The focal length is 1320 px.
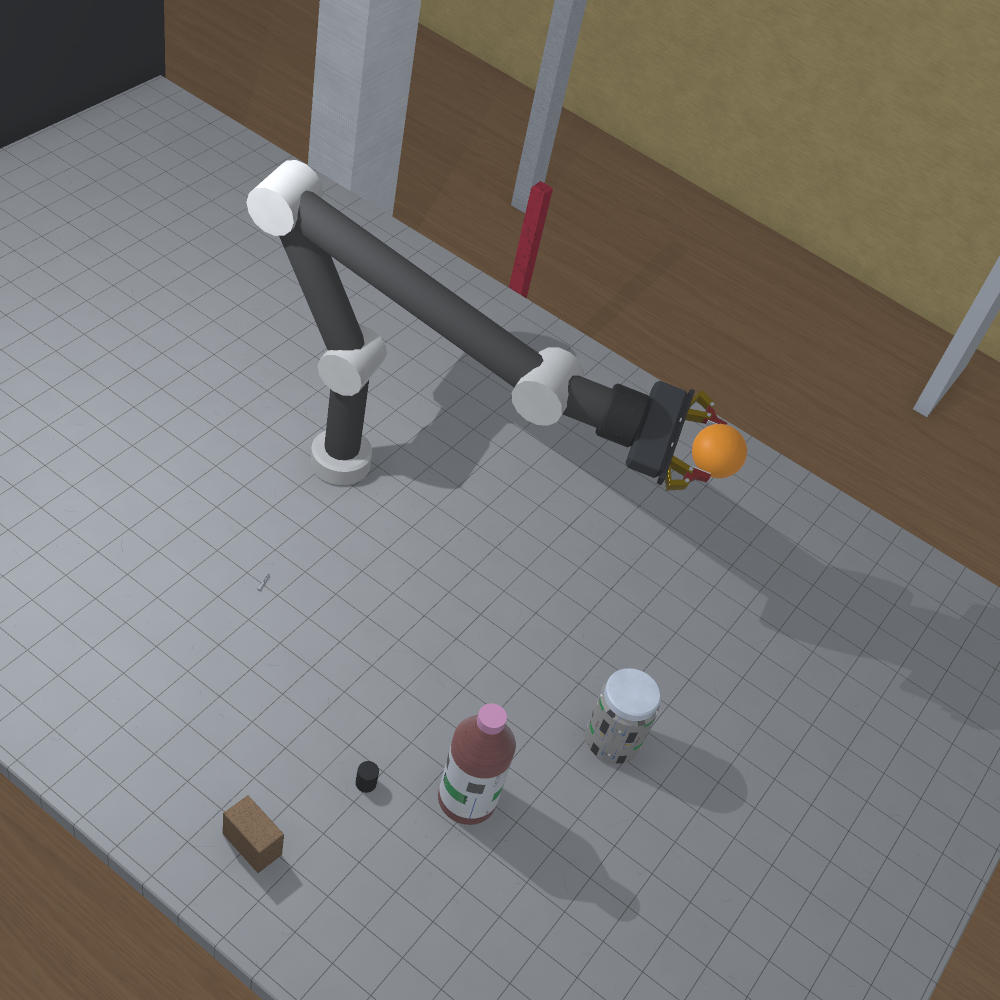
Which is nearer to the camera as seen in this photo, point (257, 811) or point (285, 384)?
point (257, 811)

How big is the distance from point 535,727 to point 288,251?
25.27 inches

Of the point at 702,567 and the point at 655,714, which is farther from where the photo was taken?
the point at 702,567

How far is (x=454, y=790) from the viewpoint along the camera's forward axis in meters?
1.45

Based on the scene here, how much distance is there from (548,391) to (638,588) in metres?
0.40

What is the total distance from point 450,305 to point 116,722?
1.997 feet

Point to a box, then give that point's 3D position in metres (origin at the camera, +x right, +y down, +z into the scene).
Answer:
(253,833), at (-0.260, 0.351, 1.391)

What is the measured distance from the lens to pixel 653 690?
152.5 centimetres

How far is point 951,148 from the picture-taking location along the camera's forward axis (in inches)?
134.96

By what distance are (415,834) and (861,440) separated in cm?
219.6

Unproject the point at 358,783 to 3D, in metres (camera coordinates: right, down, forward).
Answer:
(-0.160, 0.320, 1.492)

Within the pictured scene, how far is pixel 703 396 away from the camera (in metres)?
1.53

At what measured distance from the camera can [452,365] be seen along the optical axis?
199.3cm

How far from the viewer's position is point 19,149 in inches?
84.93

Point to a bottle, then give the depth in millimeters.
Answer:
(477, 766), 1403 millimeters

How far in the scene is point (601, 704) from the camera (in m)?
1.53

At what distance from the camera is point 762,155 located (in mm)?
3791

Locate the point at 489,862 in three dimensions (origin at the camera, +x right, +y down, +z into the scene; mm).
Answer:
(-12, 403, 1469)

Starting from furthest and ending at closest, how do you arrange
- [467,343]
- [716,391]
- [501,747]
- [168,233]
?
[716,391]
[168,233]
[467,343]
[501,747]
